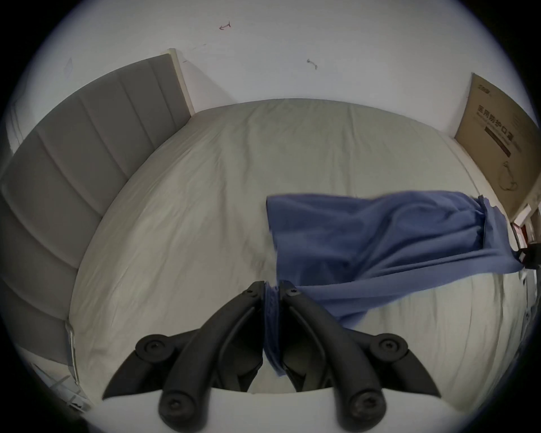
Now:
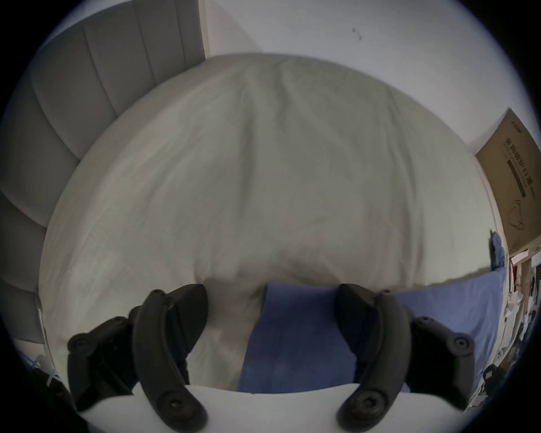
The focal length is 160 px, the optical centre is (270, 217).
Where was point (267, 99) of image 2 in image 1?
[236, 162]
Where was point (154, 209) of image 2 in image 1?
[173, 251]
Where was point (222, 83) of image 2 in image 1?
[205, 148]
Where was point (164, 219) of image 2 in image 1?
[180, 256]
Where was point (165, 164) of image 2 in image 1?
[175, 222]
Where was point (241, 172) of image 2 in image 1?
[220, 223]
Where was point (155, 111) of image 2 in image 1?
[159, 179]
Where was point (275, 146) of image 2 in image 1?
[240, 201]
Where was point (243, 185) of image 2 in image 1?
[222, 231]
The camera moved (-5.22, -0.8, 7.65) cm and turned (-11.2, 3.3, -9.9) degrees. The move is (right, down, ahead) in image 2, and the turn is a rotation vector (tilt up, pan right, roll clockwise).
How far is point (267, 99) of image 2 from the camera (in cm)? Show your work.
Match in image 1: (236, 162)
Lens distortion: too large to triangulate
Depth ≈ 18.3 cm
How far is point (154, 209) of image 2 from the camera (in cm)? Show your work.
Match in image 1: (173, 251)
Lens distortion: too large to triangulate
Depth ≈ 10.9 cm
